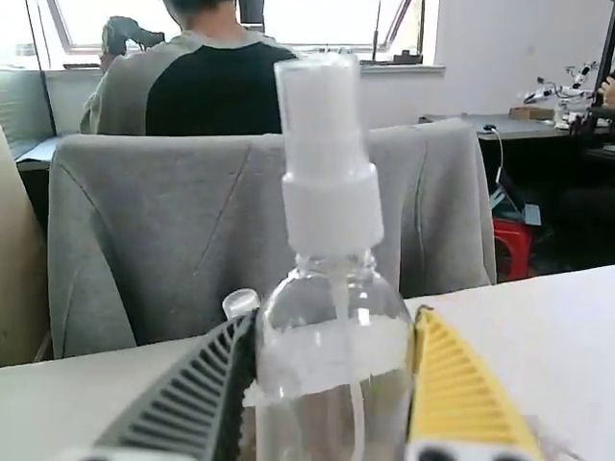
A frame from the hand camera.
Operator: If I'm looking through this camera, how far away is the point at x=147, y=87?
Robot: 694 mm
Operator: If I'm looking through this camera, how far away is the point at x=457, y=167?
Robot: 520 mm
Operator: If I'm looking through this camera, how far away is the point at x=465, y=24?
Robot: 2313 mm
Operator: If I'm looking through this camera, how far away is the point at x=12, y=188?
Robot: 1146 mm
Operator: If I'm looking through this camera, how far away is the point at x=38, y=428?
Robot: 332 mm
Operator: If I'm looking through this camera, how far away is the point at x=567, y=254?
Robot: 1737 mm
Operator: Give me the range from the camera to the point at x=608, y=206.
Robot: 1511 mm
